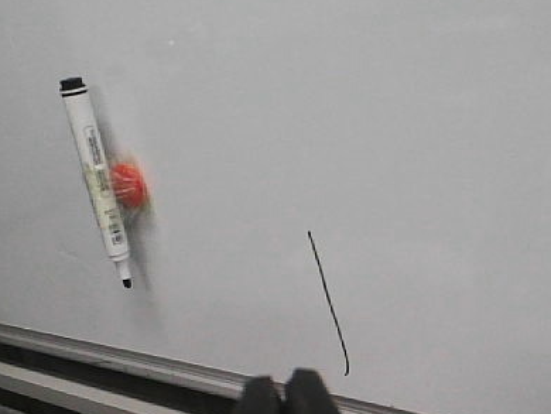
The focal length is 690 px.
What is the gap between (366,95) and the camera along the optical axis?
32.7 centimetres

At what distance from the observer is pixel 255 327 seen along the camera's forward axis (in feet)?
1.401

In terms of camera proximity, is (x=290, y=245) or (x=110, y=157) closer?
(x=290, y=245)

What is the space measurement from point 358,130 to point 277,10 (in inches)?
2.73

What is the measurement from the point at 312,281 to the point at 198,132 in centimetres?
10.7

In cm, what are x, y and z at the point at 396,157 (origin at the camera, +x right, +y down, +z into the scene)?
(5.7, -2.3, 32.9)

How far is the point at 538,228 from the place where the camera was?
0.990ft

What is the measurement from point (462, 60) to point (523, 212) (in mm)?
72

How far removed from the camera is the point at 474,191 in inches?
12.32

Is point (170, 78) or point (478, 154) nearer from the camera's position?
point (478, 154)

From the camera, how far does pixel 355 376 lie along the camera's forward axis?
395 millimetres

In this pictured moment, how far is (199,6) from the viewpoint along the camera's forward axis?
363mm

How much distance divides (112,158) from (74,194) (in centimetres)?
5.6

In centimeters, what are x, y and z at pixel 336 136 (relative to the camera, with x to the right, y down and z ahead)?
(3.0, -3.5, 34.3)

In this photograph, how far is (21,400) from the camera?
67.2 cm

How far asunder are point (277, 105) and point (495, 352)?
6.47 inches

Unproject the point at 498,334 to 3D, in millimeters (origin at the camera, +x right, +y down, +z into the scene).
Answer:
(108, 62, 331)

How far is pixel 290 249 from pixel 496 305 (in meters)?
0.117

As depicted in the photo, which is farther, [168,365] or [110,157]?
[168,365]

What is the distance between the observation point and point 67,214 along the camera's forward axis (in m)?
0.494

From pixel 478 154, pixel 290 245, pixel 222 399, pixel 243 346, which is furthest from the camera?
pixel 222 399

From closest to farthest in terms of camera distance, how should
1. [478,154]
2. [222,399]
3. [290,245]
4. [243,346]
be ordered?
1. [478,154]
2. [290,245]
3. [243,346]
4. [222,399]

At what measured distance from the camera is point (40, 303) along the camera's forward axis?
0.561m
